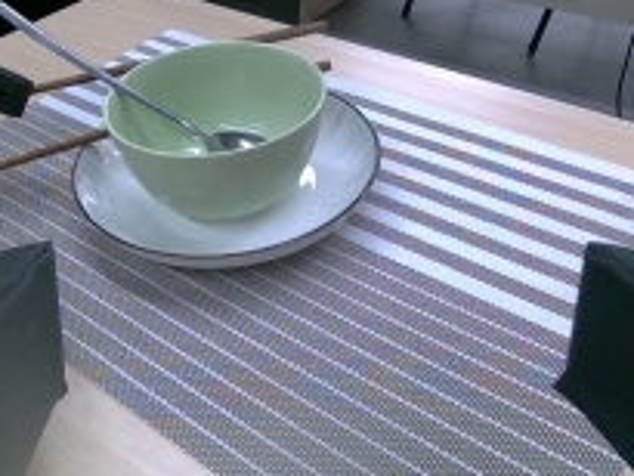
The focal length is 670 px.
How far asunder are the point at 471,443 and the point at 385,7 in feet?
6.686

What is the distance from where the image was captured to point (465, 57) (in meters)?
1.892

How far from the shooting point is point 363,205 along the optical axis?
404 millimetres

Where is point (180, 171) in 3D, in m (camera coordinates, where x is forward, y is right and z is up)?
(0.328, -0.068, 0.033)

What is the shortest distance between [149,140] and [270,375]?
0.167 metres

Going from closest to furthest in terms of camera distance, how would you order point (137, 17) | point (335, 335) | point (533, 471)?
point (533, 471) < point (335, 335) < point (137, 17)

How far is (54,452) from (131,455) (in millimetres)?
35

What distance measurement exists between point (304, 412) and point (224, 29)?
39.9 centimetres

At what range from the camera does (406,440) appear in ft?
0.948

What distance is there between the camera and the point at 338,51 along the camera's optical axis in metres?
0.551

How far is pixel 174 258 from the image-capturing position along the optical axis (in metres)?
0.332

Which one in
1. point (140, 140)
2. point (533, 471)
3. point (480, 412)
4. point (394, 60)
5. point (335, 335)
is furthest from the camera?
point (394, 60)

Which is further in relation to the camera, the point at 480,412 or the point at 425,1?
the point at 425,1

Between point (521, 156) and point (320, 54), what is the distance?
196 millimetres

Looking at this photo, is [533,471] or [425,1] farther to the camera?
[425,1]

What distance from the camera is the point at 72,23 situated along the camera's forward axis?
614 mm

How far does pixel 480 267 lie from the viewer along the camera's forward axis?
36.5 cm

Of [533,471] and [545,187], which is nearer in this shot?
[533,471]

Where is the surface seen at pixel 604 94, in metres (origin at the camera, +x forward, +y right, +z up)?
(1.737, 0.711, 0.359)

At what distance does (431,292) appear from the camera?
13.83 inches

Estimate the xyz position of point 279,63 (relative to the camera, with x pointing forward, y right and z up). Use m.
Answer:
(0.398, -0.023, 0.104)

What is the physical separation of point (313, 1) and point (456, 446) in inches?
76.33

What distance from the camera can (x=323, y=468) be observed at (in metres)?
0.279
